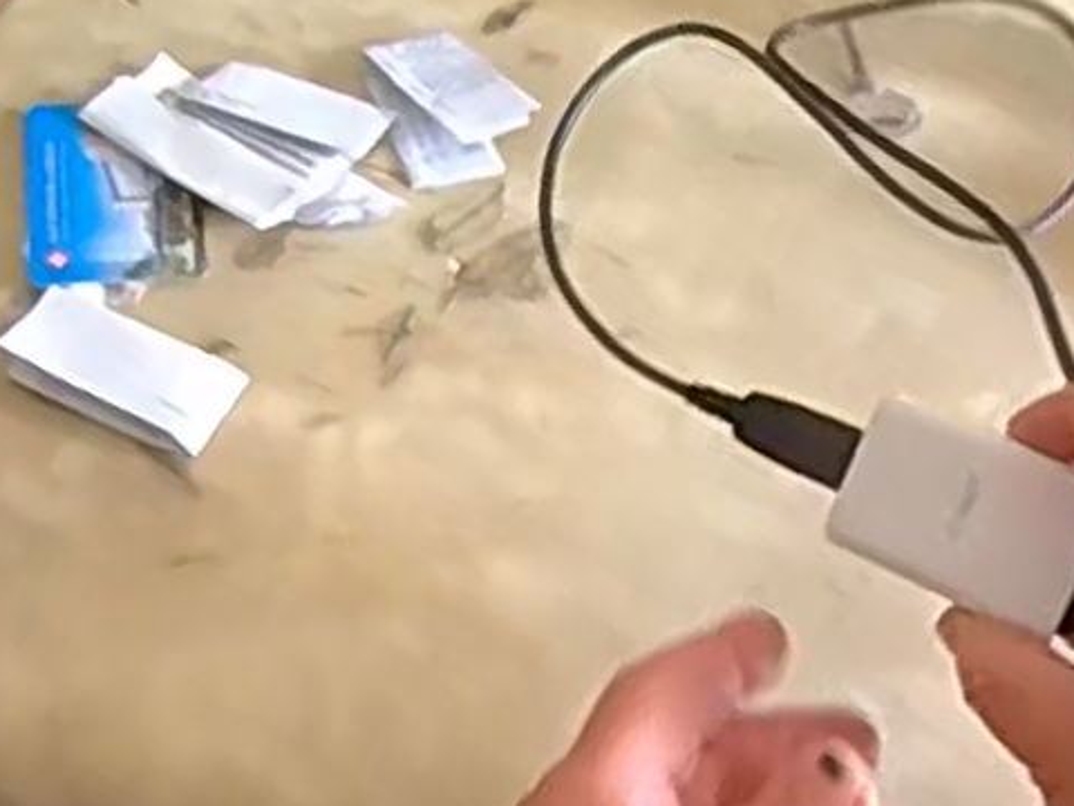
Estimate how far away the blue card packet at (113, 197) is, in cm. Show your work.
Edge pixels: (64, 103), (64, 287)
True size ≈ 5.9 cm
Apparent size = 287 - 103 = 184 px
Focal length ≈ 1650 px
Distance = focal length * true size / apparent size = 1650 * 5.9 / 184 = 52.9 cm
